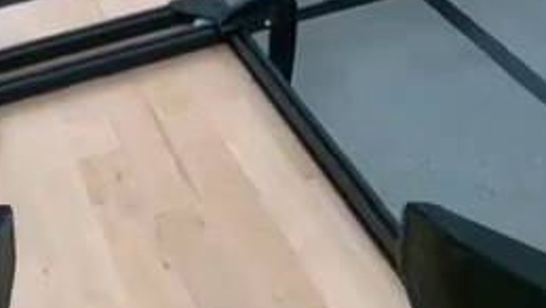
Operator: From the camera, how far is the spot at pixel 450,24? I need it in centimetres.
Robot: 227.0 cm
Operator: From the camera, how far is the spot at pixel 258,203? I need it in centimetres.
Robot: 61.8 cm
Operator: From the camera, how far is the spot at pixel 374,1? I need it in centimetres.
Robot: 234.7 cm
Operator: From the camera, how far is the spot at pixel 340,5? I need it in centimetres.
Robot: 232.5 cm
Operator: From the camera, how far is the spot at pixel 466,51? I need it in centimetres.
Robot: 217.3 cm
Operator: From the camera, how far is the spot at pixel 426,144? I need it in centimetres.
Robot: 187.3 cm
